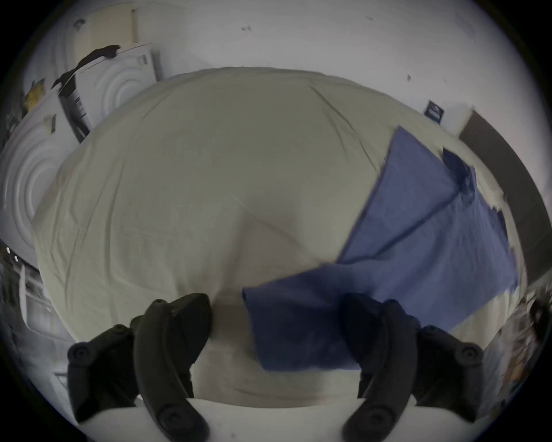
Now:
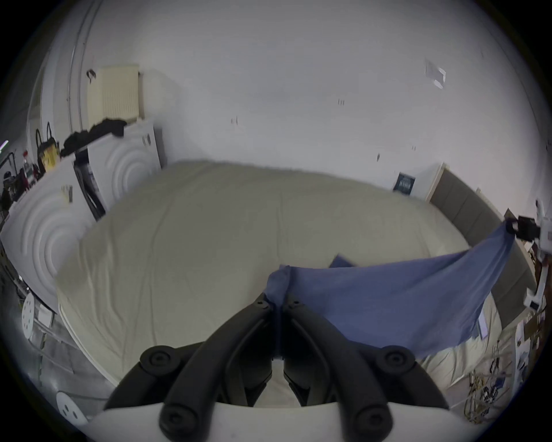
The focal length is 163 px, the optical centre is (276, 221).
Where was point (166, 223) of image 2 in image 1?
[163, 105]
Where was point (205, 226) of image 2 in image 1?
[215, 95]
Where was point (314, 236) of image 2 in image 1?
[360, 108]
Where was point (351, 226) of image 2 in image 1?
[396, 116]
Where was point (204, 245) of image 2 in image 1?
[213, 106]
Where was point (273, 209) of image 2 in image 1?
[303, 85]
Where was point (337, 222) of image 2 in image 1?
[380, 108]
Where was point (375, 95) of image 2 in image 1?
out of view
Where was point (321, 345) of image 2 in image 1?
on the gripper
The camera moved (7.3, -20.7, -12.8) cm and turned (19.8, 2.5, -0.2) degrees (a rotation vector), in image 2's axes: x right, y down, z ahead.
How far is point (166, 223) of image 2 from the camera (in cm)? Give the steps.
In image 1: (163, 105)
Lens distortion: too large to triangulate
Depth by eye ≈ 50.7 cm
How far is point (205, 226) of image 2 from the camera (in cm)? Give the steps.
In image 1: (215, 95)
Lens distortion: too large to triangulate
Depth by eye ≈ 51.7 cm
